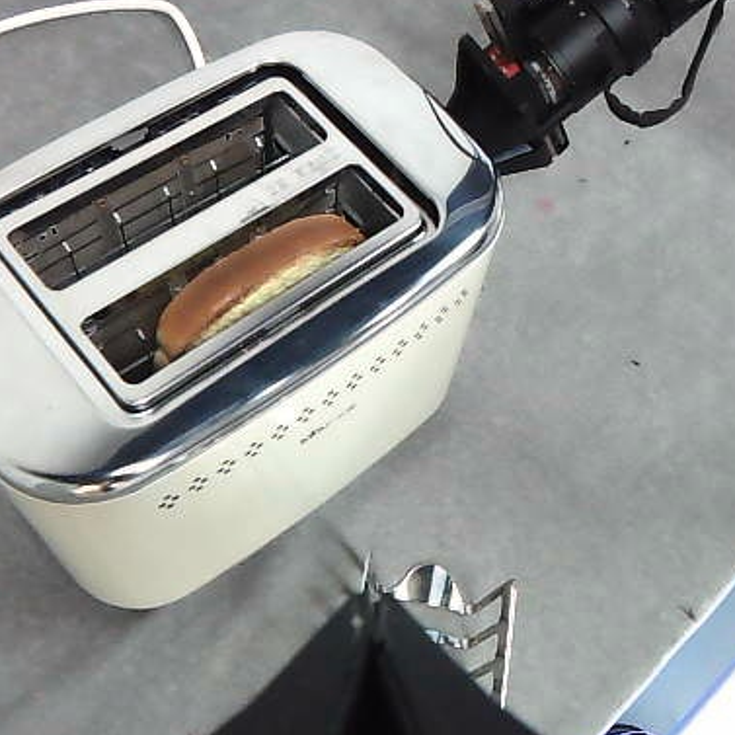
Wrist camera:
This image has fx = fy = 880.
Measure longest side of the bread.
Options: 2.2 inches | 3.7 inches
3.7 inches
